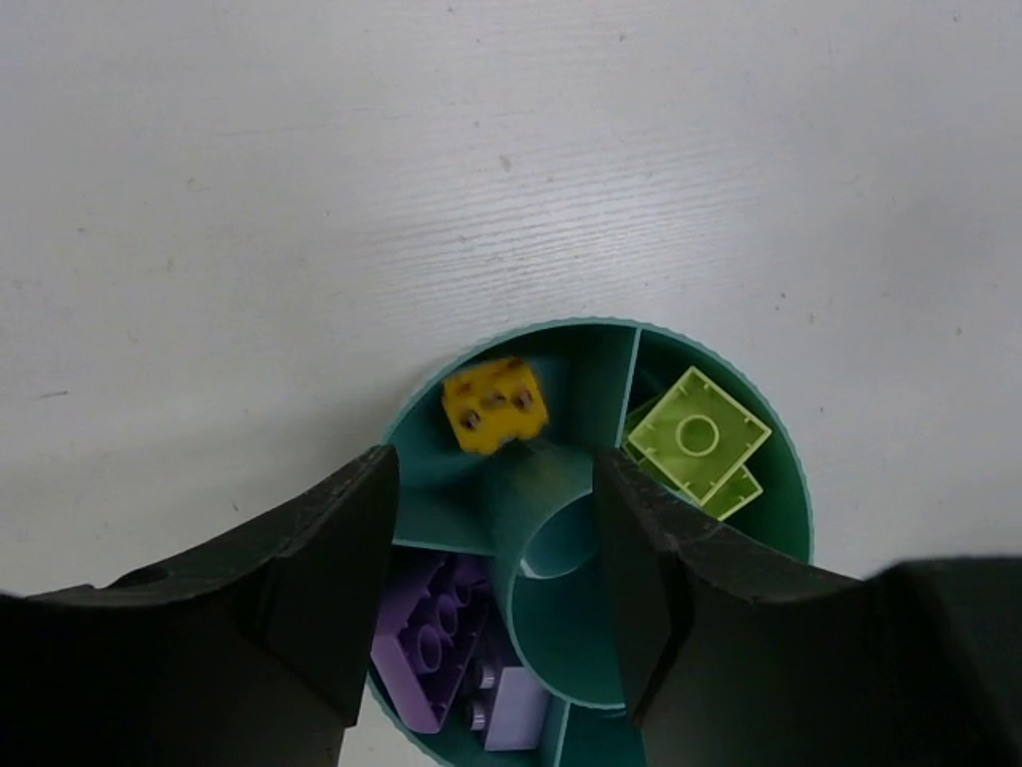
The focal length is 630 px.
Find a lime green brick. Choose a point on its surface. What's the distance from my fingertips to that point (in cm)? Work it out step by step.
Where the fingertips would meet: at (490, 460), depth ≈ 14.9 cm
Lime green brick: at (697, 435), depth ≈ 19.8 cm
Forward = object depth − fingertip depth = 19.8 − 14.9 = 4.9 cm
Right of the fingertips ≈ 6.3 cm
Down from the fingertips ≈ -0.3 cm
Straight-line distance = √(forward² + right² + down²) = √(4.9² + 6.3² + (-0.3)²) = 8.0 cm
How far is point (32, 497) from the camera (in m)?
0.245
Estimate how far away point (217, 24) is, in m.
0.247
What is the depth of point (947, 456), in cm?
32.0
